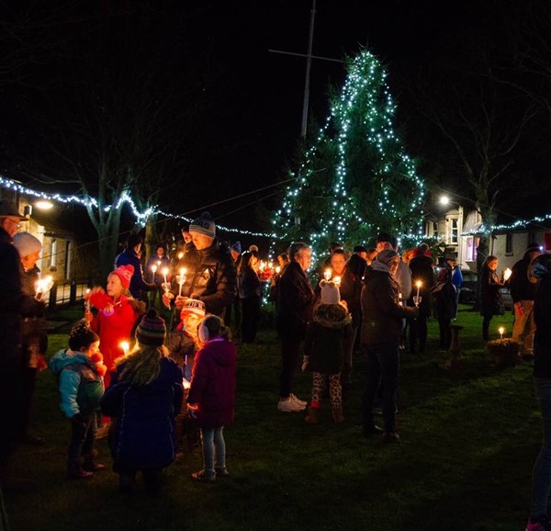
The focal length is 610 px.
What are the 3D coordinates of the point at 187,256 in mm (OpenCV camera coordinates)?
(-928, -92, 6504)

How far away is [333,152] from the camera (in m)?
18.3

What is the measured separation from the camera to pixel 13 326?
14.8 ft

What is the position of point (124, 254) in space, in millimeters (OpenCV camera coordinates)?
(-2172, -165, 8836)

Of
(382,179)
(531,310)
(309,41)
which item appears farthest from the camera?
(309,41)

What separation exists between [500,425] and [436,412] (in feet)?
2.72

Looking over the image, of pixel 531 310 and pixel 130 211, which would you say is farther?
pixel 130 211

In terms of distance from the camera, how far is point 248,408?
7891 mm

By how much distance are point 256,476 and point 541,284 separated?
2.93m

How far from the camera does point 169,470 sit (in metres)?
5.56

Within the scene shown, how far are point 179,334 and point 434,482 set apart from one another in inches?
107

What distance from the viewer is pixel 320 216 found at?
61.3 ft

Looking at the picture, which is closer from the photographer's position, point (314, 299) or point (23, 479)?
point (23, 479)

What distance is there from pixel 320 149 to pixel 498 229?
29.1 meters

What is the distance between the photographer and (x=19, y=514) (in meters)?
4.57

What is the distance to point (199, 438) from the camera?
6.28m

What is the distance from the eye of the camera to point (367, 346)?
6.67 metres

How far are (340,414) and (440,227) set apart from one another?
49005 millimetres

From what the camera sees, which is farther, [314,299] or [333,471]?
[314,299]

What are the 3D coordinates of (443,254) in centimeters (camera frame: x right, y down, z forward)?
(518, -33, 1902)

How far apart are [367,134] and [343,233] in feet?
9.87

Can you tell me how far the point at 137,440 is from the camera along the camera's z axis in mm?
4711

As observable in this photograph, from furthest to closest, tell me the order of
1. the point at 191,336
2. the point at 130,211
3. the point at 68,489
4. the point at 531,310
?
the point at 130,211, the point at 531,310, the point at 191,336, the point at 68,489
